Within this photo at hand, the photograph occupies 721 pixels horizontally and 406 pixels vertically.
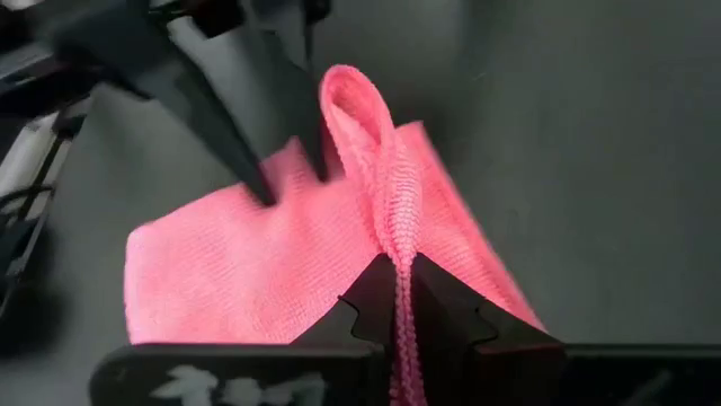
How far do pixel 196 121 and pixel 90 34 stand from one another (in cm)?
3.7

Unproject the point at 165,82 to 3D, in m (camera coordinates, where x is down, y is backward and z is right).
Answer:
(-0.039, -0.117, -0.064)

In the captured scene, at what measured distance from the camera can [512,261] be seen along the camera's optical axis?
5.26 inches

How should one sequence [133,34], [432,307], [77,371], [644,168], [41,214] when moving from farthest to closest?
[41,214], [77,371], [644,168], [133,34], [432,307]

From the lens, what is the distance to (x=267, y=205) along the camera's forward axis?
0.140 metres

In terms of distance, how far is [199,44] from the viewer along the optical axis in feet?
0.769

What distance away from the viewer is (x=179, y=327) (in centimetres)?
13.2

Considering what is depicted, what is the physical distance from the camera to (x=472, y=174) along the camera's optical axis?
0.153 meters

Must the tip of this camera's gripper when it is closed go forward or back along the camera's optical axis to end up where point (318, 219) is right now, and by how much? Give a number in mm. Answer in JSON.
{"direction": "forward", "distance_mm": 22}

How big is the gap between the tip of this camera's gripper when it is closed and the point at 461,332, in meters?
0.047

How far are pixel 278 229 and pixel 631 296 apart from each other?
0.398ft

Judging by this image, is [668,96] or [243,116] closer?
[668,96]

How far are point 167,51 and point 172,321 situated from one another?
9.4cm

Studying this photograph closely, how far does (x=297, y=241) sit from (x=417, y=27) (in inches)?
5.59

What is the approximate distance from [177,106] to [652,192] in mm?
167

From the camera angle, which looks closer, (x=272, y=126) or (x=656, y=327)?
(x=656, y=327)

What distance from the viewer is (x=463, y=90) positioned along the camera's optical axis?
17.4 centimetres

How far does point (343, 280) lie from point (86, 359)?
0.141 m

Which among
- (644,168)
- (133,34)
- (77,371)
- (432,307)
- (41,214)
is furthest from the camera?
(41,214)

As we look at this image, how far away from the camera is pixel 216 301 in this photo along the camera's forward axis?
5.20 inches

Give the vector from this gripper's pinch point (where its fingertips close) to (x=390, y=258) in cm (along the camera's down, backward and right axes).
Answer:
(-0.4, 1.0, -0.3)

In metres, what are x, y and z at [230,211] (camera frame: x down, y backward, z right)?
(0.003, -0.145, -0.052)

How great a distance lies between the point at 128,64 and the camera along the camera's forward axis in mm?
113

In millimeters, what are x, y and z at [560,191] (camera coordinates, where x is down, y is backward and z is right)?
(-5, -139, 76)

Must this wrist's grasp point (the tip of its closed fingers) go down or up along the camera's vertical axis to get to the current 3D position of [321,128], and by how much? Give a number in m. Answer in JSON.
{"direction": "up", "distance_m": 0.046}

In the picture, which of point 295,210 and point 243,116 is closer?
point 295,210

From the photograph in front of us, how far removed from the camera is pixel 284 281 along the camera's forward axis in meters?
0.127
